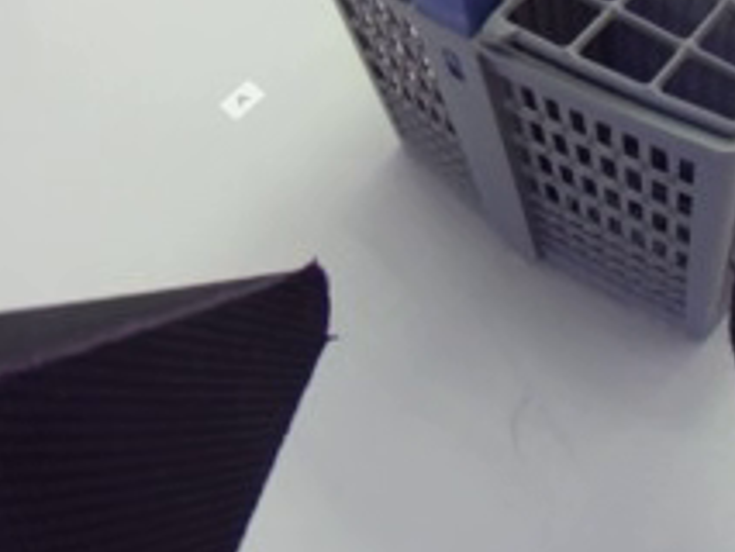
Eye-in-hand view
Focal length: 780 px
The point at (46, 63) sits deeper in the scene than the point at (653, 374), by 167 millimetres.
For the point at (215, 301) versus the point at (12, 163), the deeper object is the point at (12, 163).
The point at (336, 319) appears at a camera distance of 283 millimetres.
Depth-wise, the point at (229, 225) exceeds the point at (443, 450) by 65 millimetres.
